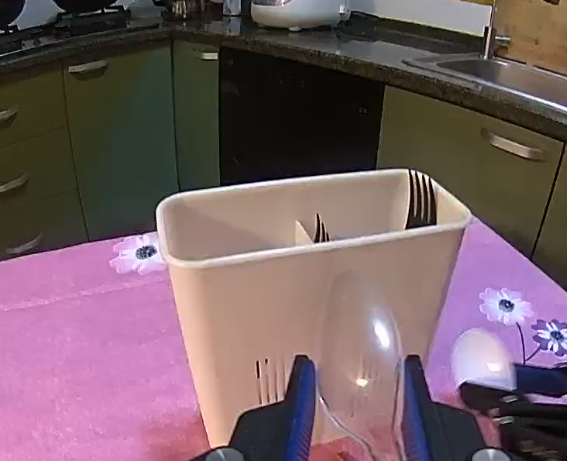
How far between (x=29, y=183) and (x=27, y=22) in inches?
28.92

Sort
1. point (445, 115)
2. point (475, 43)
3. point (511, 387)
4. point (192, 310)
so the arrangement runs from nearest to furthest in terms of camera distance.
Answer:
point (192, 310) < point (511, 387) < point (445, 115) < point (475, 43)

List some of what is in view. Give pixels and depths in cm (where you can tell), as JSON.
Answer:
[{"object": "clear plastic spoon", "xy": [361, 359]}, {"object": "pink tablecloth", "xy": [67, 366], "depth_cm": 33.8}, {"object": "cream utensil holder", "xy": [314, 281], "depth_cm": 20.5}]

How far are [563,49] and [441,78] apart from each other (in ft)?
1.705

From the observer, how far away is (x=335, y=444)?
0.284 metres

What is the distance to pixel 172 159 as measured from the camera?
1771 millimetres

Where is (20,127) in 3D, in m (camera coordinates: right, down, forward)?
(-0.820, -0.320, 1.290)

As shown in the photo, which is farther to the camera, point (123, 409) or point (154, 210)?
point (154, 210)

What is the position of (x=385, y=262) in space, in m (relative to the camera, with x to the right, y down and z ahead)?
(0.045, 0.014, 0.210)

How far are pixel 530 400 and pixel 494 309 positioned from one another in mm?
186

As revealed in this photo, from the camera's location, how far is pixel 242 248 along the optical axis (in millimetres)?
252

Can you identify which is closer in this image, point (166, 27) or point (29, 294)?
point (29, 294)

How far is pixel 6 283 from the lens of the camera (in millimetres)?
425

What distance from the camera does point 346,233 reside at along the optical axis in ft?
0.866

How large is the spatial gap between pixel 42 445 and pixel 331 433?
0.651ft

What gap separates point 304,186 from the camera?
251mm

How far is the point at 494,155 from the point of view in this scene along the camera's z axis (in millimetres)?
834

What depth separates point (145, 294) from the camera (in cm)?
41.9
